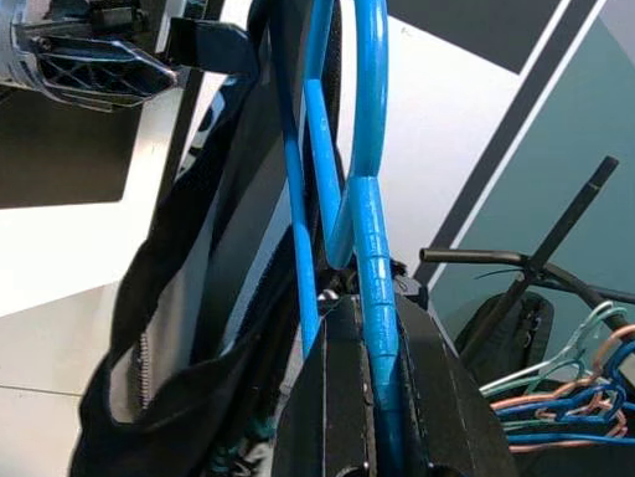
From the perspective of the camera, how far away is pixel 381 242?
0.288ft

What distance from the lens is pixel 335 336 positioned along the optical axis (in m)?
0.082

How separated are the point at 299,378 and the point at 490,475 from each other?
3.1 cm

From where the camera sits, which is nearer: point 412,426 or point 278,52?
point 412,426

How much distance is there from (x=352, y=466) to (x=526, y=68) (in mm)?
1292

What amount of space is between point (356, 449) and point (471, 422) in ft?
0.056

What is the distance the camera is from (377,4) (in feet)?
0.305

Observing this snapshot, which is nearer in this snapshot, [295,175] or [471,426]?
[471,426]

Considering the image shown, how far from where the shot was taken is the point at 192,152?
0.304m

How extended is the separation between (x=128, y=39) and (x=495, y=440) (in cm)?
30.7

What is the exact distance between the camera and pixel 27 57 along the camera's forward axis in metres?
0.293

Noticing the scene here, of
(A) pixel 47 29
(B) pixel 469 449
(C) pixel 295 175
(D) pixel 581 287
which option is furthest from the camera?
(D) pixel 581 287

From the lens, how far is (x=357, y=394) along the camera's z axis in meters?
0.071

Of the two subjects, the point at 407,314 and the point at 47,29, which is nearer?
the point at 407,314

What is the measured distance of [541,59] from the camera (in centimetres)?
116.8

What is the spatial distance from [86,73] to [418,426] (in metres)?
0.293

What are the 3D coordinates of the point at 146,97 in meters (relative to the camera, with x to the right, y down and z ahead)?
(-0.102, -0.085, 0.299)

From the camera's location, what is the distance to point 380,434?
0.073m

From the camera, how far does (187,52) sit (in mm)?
305

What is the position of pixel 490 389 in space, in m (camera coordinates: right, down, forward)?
(0.178, 0.155, 0.506)

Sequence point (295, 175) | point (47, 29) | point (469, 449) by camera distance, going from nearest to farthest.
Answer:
1. point (469, 449)
2. point (295, 175)
3. point (47, 29)

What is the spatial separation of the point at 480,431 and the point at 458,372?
0.41 inches

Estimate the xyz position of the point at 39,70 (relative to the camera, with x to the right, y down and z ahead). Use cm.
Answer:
(-16.4, -9.9, 29.4)
